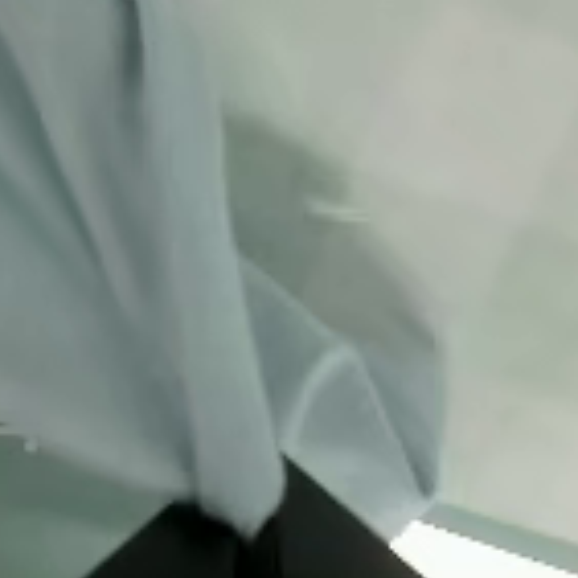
[INFO] depth at the surface at <338, 112>: 212mm
[INFO] depth of the surface at <514, 268>: 230mm
[INFO] camera depth of the surface at <96, 96>: 207mm
[INFO] depth to the surface at <358, 477>: 255mm
[INFO] the surface at <473, 84> depth from viewpoint: 209mm
